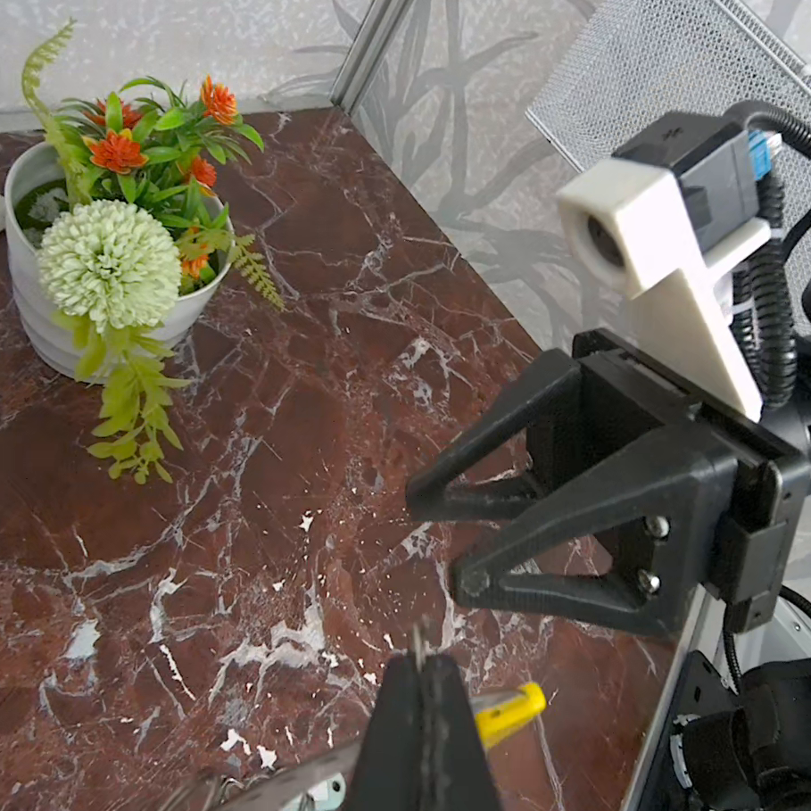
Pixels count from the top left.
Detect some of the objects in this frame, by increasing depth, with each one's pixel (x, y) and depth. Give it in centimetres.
1. artificial flower plant: [130, 228]; 29.7 cm
2. red object: [118, 153]; 33.9 cm
3. red object: [219, 103]; 34.9 cm
4. white flower pot: [37, 166]; 37.2 cm

